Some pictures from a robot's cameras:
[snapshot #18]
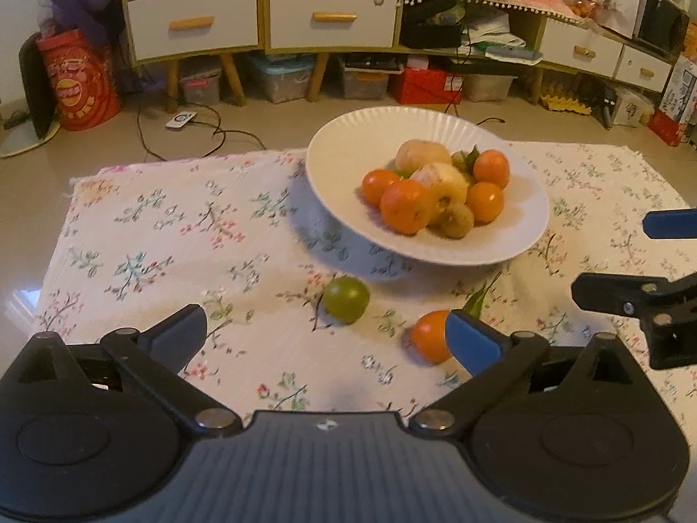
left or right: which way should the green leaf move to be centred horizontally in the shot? left
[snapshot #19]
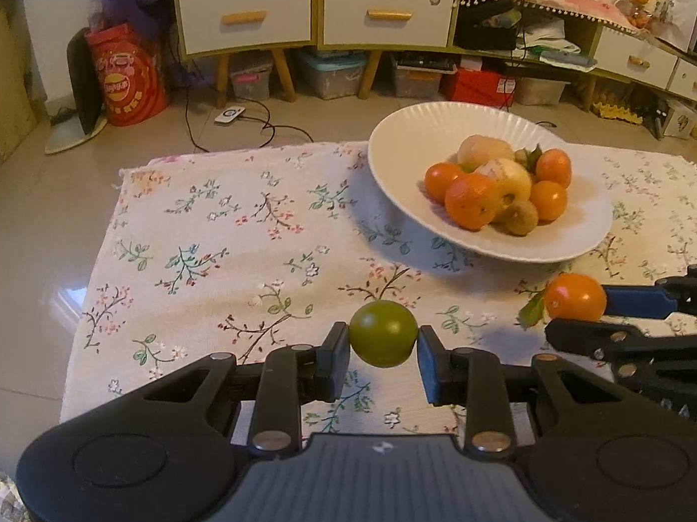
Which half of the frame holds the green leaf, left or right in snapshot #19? right
